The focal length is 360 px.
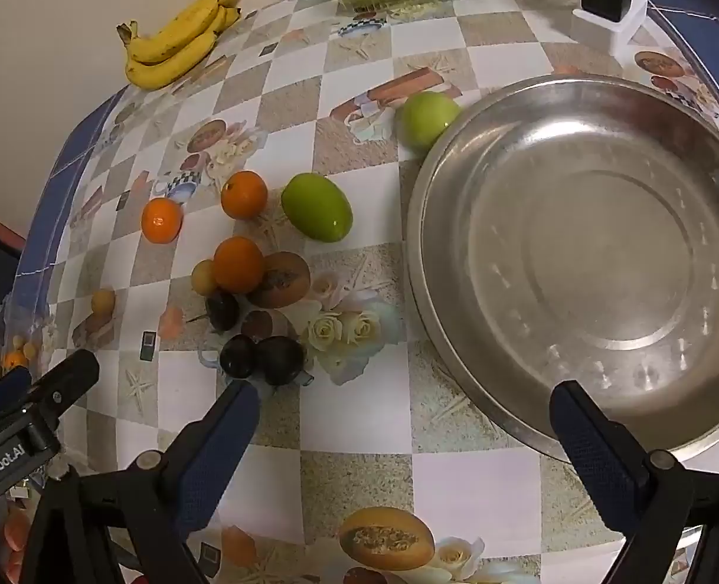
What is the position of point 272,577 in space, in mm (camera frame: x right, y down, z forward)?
(-62, 181, 173)

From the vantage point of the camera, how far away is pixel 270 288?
0.24 m

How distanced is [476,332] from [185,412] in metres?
0.21

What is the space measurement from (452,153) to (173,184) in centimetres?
27.3

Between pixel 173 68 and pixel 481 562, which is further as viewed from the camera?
pixel 173 68

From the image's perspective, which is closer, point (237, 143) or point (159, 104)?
point (237, 143)

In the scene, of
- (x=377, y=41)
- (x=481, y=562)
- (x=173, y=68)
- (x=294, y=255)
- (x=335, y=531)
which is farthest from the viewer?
(x=173, y=68)

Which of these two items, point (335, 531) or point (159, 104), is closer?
point (335, 531)

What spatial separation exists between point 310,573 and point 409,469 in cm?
9.6

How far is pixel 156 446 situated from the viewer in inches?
9.22

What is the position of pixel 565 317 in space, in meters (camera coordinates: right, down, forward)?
(0.108, 0.014, 0.169)

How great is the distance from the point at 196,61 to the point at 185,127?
0.15 metres

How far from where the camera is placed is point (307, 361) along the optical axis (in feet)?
0.69

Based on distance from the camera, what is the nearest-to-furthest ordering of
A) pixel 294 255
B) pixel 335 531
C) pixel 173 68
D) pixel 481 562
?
1. pixel 481 562
2. pixel 335 531
3. pixel 294 255
4. pixel 173 68

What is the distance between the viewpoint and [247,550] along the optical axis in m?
0.18

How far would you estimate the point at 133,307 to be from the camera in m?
0.29

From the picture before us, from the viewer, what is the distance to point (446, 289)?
176mm

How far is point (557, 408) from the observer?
9.1 centimetres

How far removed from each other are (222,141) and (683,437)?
40.6cm

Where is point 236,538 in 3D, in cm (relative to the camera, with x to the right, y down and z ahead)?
(-8.7, 16.2, 19.0)

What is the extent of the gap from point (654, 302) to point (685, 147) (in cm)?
11.4

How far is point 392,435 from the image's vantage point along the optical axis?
0.18m

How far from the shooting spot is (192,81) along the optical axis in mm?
386
